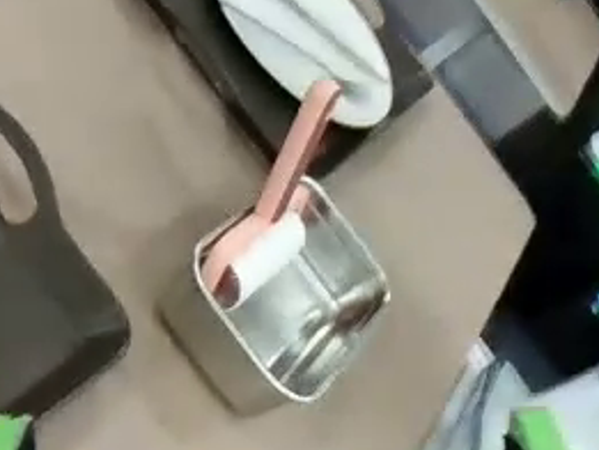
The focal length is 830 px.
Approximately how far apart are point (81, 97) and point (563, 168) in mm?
1672

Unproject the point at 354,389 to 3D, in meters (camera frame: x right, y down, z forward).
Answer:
(0.044, 0.130, 0.652)

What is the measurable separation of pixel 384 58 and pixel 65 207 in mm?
514

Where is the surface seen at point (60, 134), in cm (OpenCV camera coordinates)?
(-16.6, -6.3, 56.1)

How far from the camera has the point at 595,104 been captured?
2.254 m

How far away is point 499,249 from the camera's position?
966mm

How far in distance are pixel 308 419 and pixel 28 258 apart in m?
0.237

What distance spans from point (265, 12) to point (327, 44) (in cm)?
9.1

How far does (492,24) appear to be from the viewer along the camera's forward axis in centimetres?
187.1

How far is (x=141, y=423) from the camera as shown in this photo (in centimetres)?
49.2

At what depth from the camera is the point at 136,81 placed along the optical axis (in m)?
0.648

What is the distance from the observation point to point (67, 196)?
0.541 m

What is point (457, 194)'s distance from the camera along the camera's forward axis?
962 millimetres

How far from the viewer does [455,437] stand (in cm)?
98.1

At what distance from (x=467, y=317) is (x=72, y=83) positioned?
0.463 metres

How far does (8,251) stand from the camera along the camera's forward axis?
19.01 inches

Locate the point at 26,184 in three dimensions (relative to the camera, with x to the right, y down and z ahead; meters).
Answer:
(-0.176, -0.026, 0.518)
